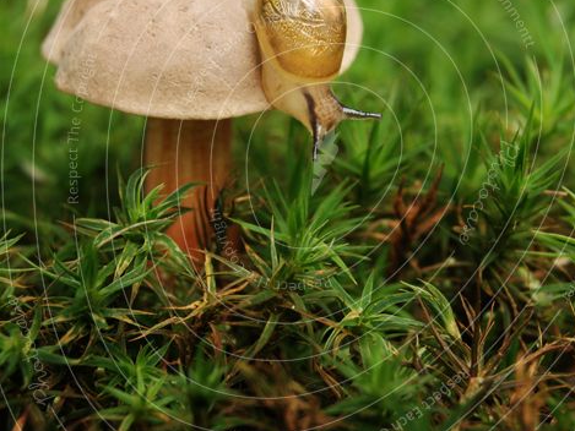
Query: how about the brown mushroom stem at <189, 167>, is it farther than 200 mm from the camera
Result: nope
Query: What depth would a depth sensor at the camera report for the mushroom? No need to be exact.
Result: 115 mm
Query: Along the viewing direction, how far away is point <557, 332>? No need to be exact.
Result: 124 mm
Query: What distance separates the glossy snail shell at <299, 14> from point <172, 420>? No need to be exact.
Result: 43 mm
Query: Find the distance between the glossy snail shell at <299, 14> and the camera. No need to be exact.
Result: 113 mm
